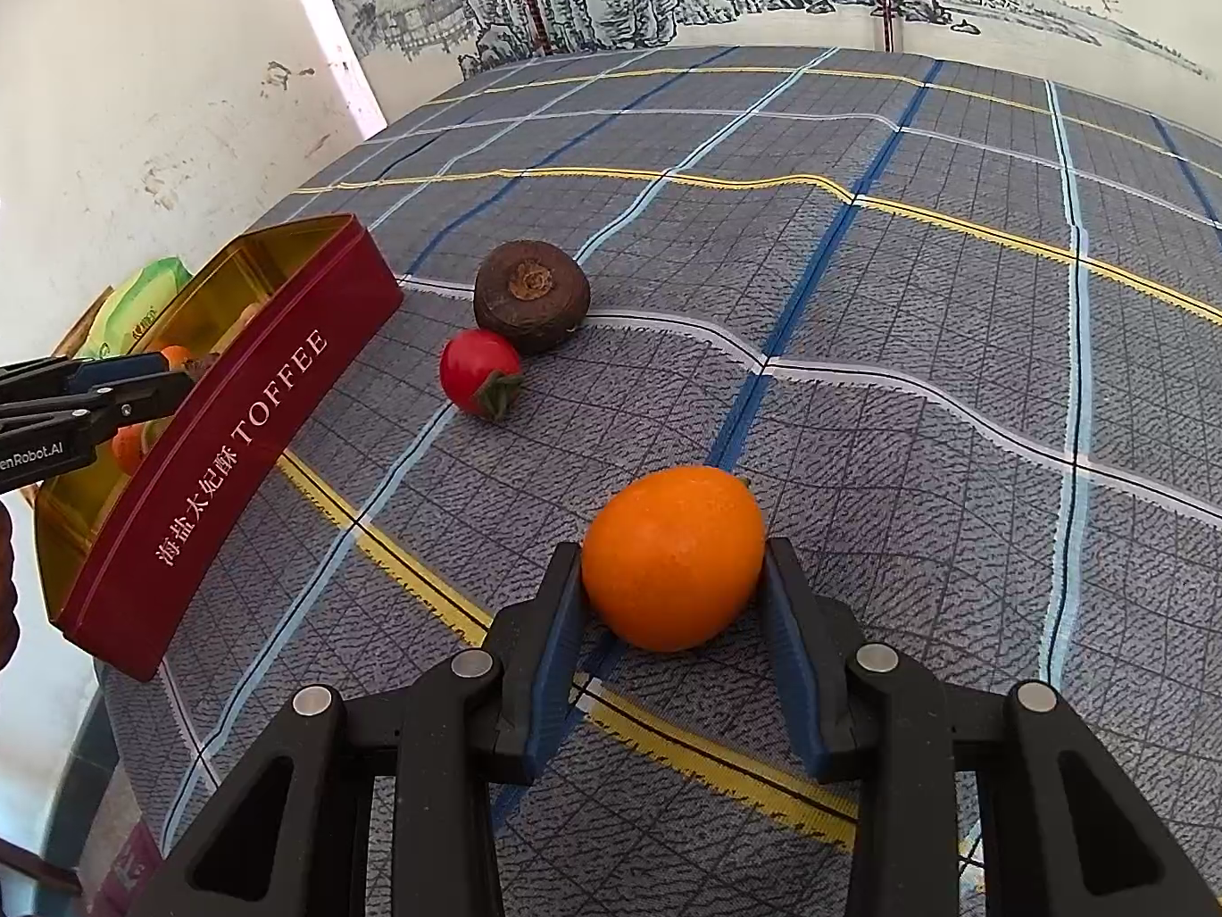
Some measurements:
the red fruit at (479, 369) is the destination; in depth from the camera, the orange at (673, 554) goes farther
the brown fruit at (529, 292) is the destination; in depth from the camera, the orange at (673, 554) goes farther
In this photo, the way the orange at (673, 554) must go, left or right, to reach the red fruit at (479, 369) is left.
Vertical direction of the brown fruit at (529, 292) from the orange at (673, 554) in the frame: up
